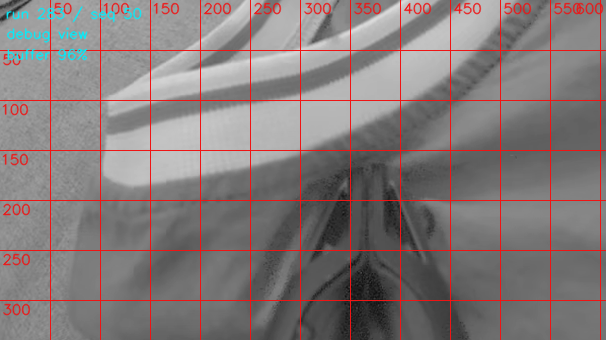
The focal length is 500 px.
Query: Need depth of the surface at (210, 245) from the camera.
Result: About 98 mm.
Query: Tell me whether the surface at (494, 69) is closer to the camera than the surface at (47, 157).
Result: Yes
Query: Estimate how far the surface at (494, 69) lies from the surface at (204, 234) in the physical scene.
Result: About 66 mm, straight-line.
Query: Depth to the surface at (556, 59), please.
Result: Close to 88 mm.
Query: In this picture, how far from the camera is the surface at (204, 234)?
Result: Approximately 98 mm.
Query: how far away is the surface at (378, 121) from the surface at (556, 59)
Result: About 36 mm, straight-line.
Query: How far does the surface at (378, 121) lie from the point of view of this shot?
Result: It's roughly 97 mm from the lens.
